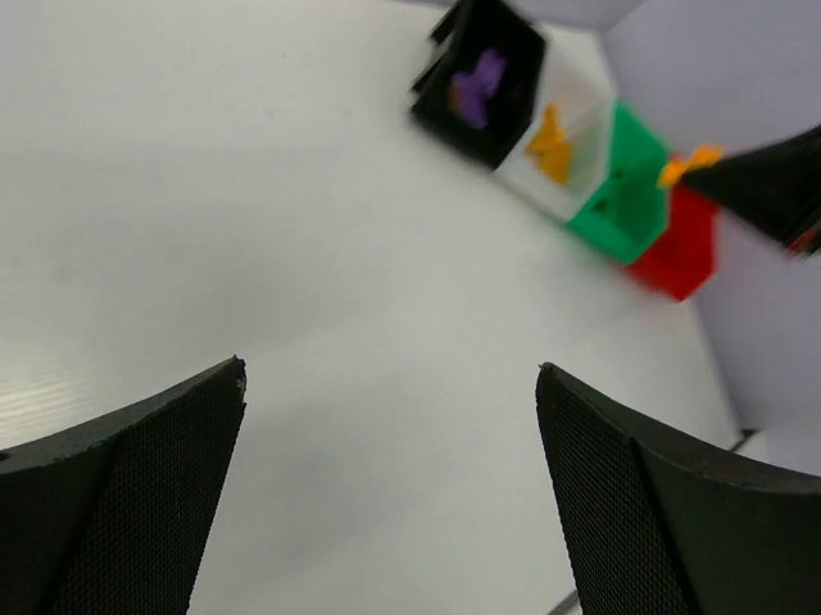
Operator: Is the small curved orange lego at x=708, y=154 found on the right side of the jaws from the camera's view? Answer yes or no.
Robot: Yes.
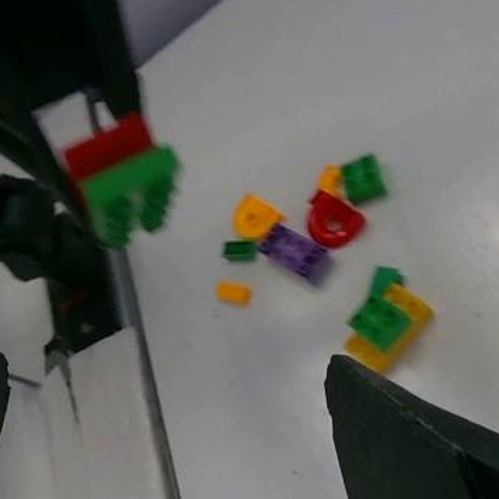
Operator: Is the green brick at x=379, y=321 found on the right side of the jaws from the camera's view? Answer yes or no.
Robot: Yes.
